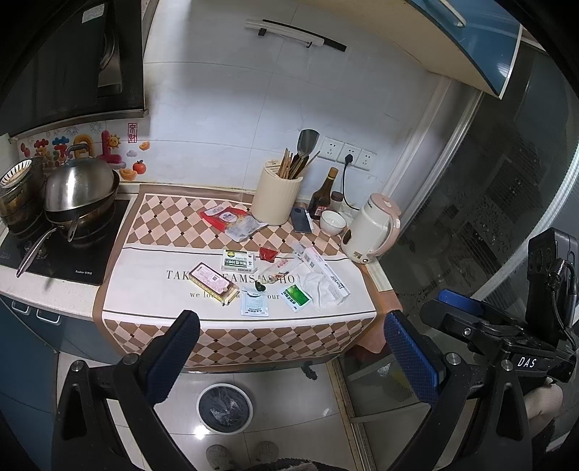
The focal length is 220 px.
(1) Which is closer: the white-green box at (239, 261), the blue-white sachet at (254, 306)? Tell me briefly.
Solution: The blue-white sachet is closer to the camera.
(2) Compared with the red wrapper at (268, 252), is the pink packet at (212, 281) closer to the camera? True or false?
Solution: True
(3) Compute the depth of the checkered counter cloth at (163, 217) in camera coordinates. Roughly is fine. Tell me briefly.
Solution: Roughly 0.68m from the viewpoint.
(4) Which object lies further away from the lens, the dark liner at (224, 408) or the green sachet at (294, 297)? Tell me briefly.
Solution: The dark liner is deeper.
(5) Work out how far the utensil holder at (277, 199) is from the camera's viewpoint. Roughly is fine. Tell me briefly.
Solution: Approximately 0.77m.
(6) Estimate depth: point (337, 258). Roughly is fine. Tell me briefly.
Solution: It's 0.81m away.
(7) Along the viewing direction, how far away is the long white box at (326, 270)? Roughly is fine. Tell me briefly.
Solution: Its depth is about 0.75m.
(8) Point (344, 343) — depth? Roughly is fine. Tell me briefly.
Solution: 0.78m from the camera.
